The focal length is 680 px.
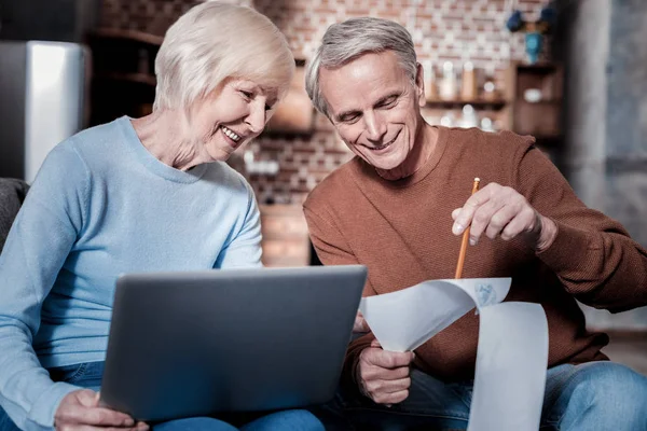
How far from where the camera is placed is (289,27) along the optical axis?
5945mm

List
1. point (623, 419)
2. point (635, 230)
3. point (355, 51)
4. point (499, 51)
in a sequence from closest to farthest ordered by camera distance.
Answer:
1. point (623, 419)
2. point (355, 51)
3. point (635, 230)
4. point (499, 51)

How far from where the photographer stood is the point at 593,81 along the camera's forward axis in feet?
16.6

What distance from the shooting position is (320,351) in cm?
102

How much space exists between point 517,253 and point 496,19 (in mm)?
5031

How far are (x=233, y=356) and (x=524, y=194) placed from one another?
2.78ft

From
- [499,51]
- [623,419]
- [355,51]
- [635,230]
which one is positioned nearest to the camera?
[623,419]

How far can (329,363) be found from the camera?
3.42ft

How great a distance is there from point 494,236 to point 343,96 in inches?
20.3

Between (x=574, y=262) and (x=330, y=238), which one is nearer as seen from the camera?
(x=574, y=262)

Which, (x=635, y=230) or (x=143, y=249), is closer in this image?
(x=143, y=249)

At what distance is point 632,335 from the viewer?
4527 mm

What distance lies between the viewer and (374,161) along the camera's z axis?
1532 millimetres

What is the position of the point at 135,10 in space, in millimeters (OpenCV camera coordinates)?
(-1640, -1790, 5902)

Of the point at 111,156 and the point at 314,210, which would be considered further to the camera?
the point at 314,210

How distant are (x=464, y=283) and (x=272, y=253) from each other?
4.11 metres

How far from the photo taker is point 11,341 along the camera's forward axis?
1043 mm

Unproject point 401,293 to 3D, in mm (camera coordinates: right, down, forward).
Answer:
(121, 121, 1048)

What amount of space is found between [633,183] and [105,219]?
4137mm

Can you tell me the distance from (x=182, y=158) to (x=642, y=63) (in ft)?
13.3

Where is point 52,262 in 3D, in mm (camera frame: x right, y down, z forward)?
(-452, 78, 1130)

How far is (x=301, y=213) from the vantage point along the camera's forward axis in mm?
5051

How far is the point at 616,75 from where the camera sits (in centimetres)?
465
